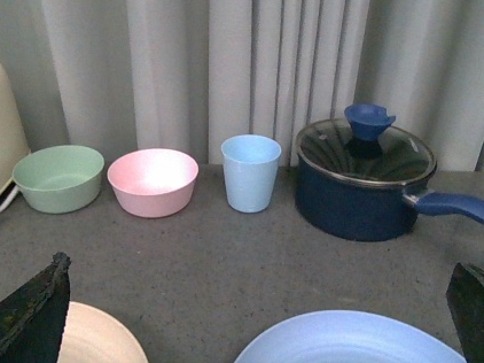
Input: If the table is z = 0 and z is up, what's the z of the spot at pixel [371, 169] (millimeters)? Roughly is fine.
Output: approx. 82 mm
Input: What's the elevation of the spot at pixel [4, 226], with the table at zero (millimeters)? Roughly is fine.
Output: approx. 0 mm
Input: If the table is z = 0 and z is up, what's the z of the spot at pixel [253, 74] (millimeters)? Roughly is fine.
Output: approx. 143 mm
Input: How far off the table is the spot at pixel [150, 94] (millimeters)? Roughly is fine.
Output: approx. 114 mm
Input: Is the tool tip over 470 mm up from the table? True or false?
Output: false
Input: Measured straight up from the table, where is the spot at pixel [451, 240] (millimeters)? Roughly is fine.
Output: approx. 0 mm
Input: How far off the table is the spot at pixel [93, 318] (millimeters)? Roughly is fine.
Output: approx. 31 mm
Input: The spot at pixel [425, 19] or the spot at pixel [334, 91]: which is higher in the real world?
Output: the spot at pixel [425, 19]
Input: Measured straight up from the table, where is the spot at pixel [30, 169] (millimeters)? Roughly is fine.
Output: approx. 33 mm
